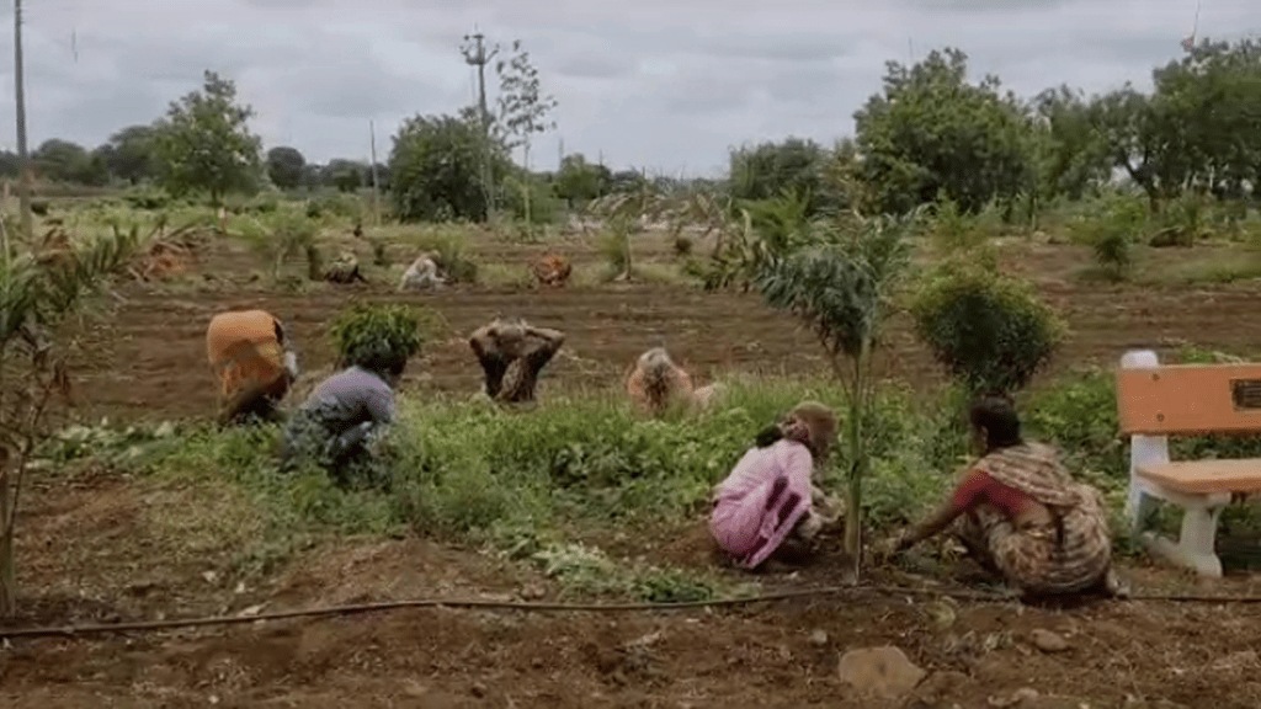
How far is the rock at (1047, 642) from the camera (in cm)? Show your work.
Edges: (1029, 634), (1068, 647)
True span ≈ 13.8 cm
Apparent span = √((1068 − 1029)² + (647 − 634)²) = 41 px
Focal length ≈ 1680 px
Distance from the camera = focal length × true span ÷ apparent span = 1680 × 13.8 ÷ 41 = 565.5 cm
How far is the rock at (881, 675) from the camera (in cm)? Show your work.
Edges: (837, 672), (925, 672)
True span ≈ 29.0 cm
Apparent span = 925 − 837 = 88 px
Distance from the camera = focal length × true span ÷ apparent span = 1680 × 29.0 ÷ 88 = 553.6 cm
